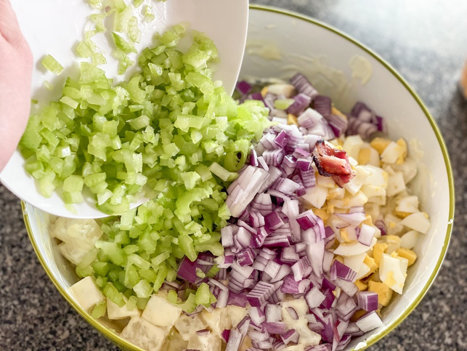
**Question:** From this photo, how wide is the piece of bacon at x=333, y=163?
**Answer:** 21 mm.

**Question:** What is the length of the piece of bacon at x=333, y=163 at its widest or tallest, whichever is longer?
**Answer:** 31 mm.

